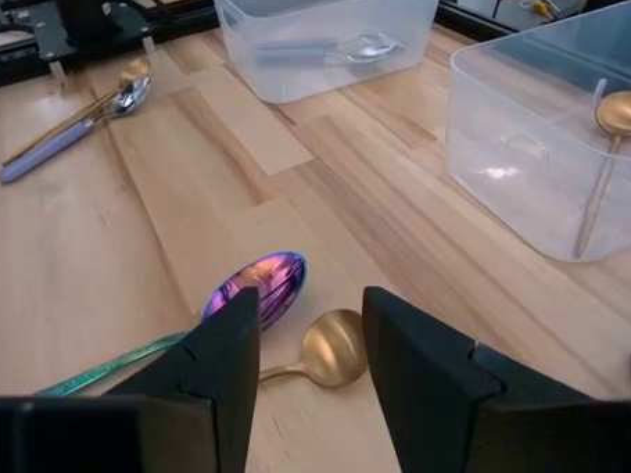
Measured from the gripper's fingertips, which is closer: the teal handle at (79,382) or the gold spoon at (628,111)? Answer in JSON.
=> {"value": "teal handle"}
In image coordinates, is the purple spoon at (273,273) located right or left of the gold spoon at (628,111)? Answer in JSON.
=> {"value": "left"}
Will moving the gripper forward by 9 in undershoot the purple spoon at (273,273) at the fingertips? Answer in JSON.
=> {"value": false}
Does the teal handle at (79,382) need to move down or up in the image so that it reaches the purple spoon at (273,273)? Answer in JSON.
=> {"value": "up"}
